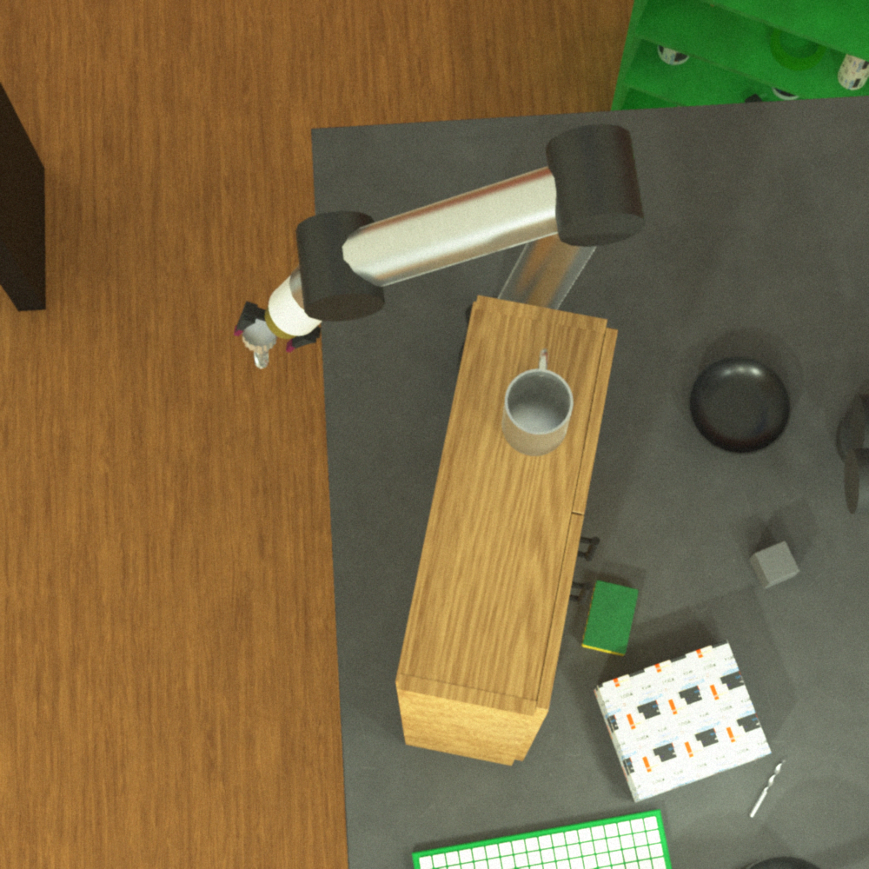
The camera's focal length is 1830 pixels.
Question: How far does the mug seen at (537,410) lie from the point of view of this shot?
1. 340 cm 2. 212 cm
Answer: 2

Question: Estimate the camera's range to the bolt seen at (259,341).
1. 138 cm 2. 248 cm 3. 446 cm 4. 77 cm
Answer: 2

Question: camera to the cube seen at (774,564) distance pls
1. 265 cm 2. 136 cm 3. 35 cm 4. 69 cm
Answer: 1

Question: What distance separates the spot at (461,308) from the camera?
1. 135 cm 2. 281 cm
Answer: 2

